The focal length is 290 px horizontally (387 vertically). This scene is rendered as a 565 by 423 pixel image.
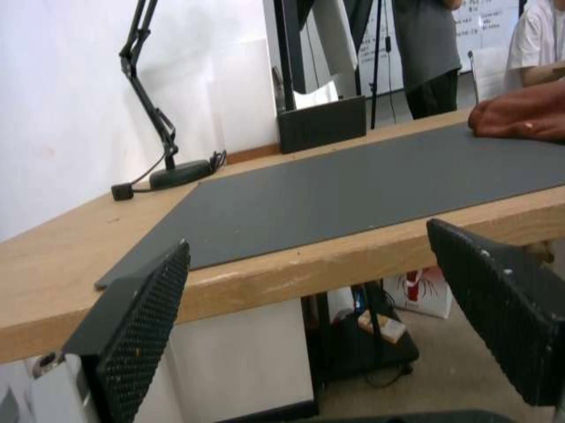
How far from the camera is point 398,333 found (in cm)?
114.5

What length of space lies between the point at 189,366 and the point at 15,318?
87.8 centimetres

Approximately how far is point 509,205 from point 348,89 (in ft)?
8.798

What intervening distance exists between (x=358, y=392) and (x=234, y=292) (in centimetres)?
103.2

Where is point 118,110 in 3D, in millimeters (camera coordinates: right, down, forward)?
(-480, -219, 832)

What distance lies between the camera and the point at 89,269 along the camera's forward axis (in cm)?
27.1

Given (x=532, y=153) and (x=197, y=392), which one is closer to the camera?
(x=532, y=153)

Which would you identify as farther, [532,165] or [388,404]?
[388,404]

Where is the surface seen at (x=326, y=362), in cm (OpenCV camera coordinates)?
(16.8, 43.8, 109.9)

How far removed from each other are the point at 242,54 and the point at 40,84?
0.581 metres

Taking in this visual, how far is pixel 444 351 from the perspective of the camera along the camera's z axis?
1.152 meters

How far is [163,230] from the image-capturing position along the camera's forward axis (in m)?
0.333

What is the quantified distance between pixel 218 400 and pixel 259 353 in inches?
8.45

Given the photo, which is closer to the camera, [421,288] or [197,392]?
[197,392]

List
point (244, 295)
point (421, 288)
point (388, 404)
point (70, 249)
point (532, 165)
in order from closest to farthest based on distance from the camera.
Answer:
point (244, 295), point (532, 165), point (70, 249), point (388, 404), point (421, 288)

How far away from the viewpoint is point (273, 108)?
2.726 ft

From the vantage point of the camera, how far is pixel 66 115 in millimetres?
828

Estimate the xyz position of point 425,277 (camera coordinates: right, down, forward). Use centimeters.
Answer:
(66.1, 23.0, 132.6)

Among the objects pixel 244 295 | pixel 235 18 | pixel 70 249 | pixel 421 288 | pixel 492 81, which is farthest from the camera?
pixel 492 81

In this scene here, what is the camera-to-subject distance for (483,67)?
1.850 meters

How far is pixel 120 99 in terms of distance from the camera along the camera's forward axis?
2.711ft

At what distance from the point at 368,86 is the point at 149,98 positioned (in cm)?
234.8

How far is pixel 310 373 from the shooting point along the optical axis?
1.055 meters
